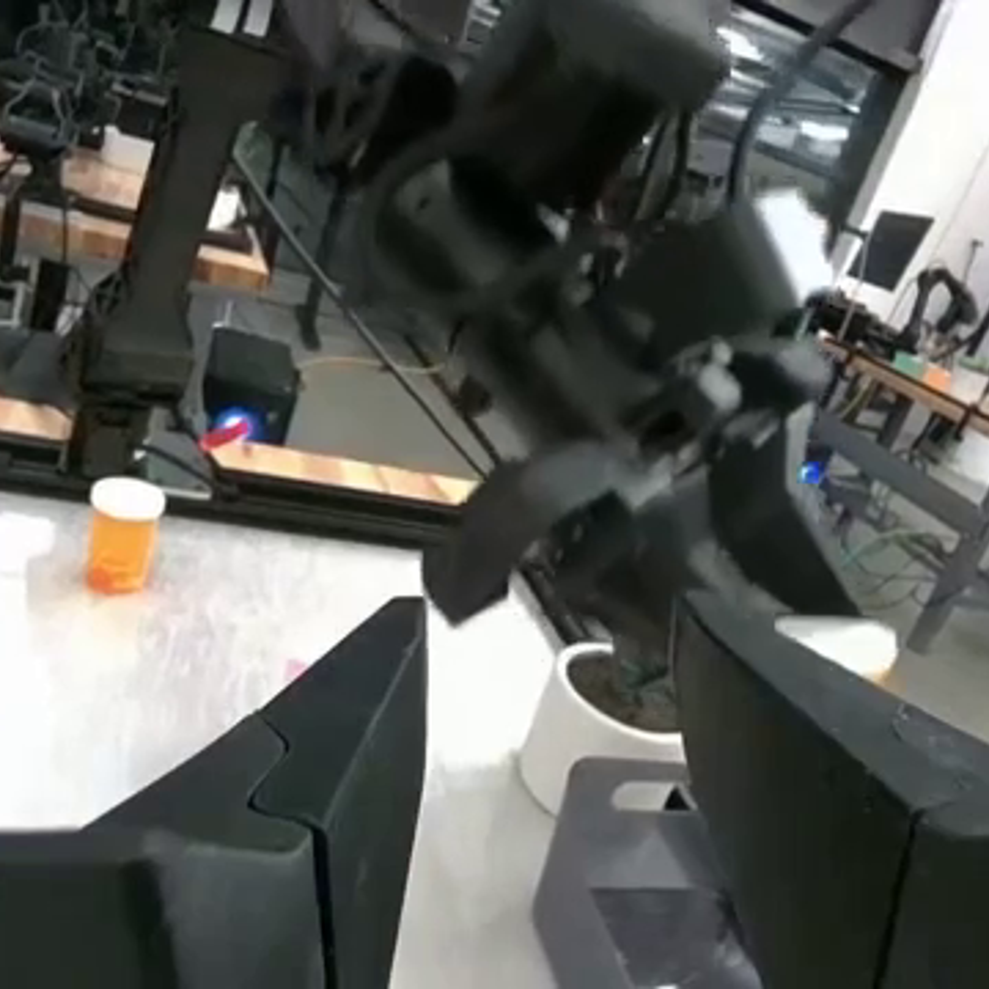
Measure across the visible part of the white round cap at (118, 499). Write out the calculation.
Physical span ≈ 4.4 cm
Edges: (92, 499), (163, 499)
Span in the image = 163 − 92 = 71 px
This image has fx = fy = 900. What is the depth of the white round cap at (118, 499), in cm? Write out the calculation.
Distance = focal length × physical span / span in the image = 900 × 4.4 / 71 = 55.8 cm
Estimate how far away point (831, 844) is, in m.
0.070
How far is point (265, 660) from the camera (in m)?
0.573
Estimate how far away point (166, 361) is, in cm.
64.5
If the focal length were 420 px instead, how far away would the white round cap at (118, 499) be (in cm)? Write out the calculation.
Distance = focal length × physical span / span in the image = 420 × 4.4 / 71 = 26.0 cm
